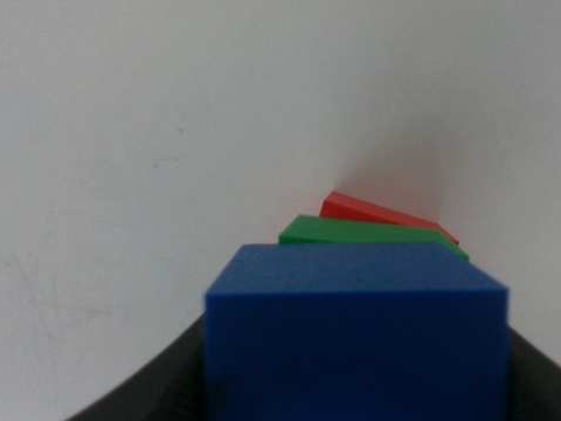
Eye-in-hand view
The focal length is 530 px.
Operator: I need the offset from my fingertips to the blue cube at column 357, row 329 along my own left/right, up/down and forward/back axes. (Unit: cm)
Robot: 0.1 cm to the right / 2.0 cm up / 2.1 cm back.
